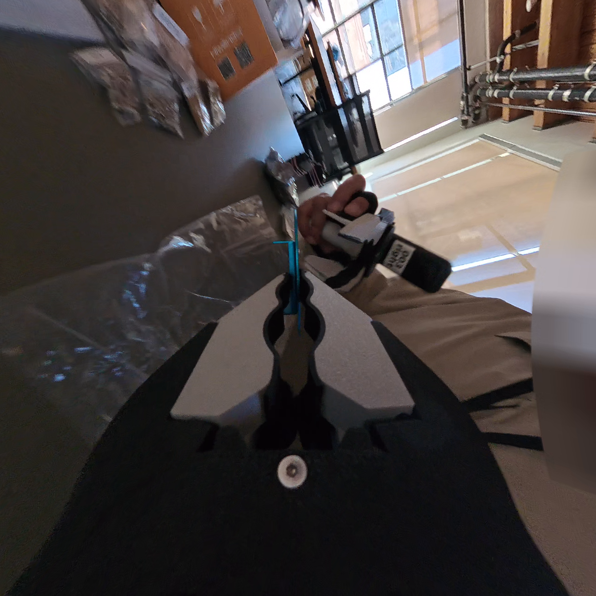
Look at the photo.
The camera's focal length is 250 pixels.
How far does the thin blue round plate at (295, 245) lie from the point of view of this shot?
It's about 0.146 m away.
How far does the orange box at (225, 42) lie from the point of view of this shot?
It's about 0.263 m away.
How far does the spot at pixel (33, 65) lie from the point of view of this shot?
It's about 0.139 m away.
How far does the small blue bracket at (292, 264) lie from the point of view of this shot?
It's about 0.144 m away.
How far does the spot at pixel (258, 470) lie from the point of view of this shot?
It's about 0.050 m away.
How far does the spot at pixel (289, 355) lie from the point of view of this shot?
It's about 0.329 m away.
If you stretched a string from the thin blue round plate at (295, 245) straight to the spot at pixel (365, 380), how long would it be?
Just about 0.093 m.
